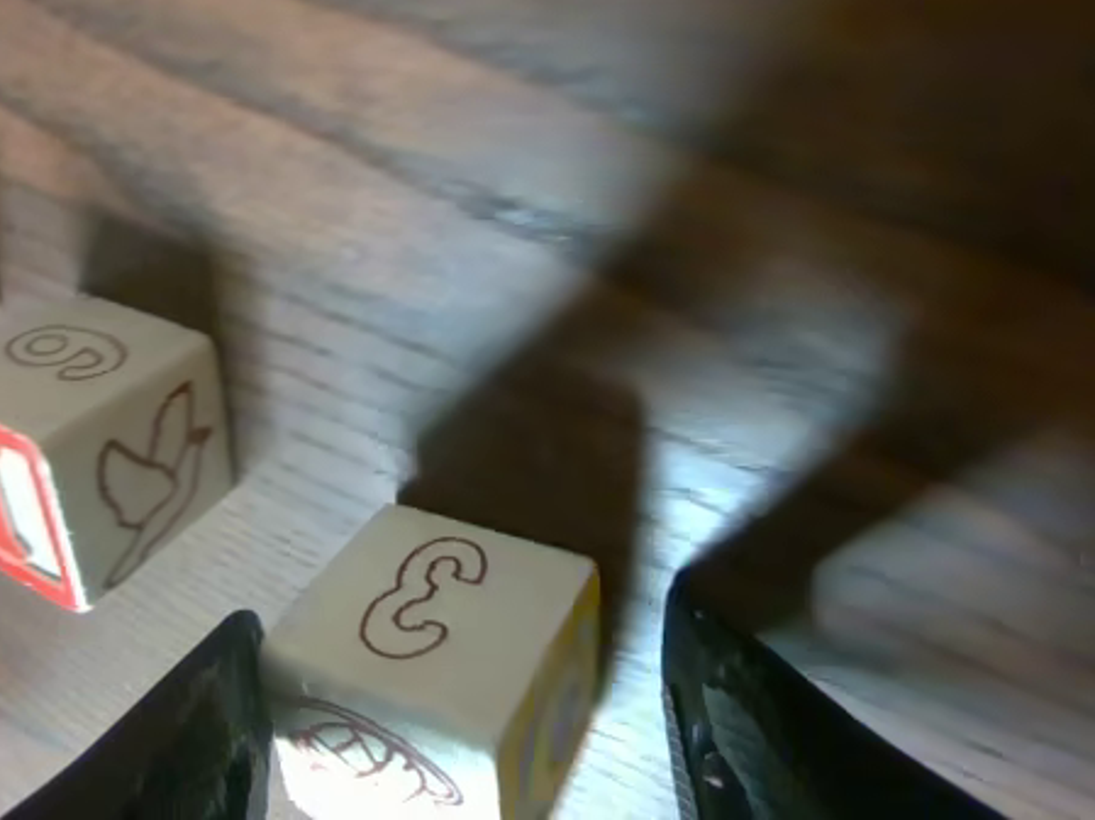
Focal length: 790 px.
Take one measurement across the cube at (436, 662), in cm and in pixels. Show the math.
True size ≈ 4.1 cm
Edges: (264, 662), (596, 662)
Apparent size = 596 − 264 = 332 px
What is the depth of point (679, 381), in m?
0.081
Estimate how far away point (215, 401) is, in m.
0.117
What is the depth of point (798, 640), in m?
0.089
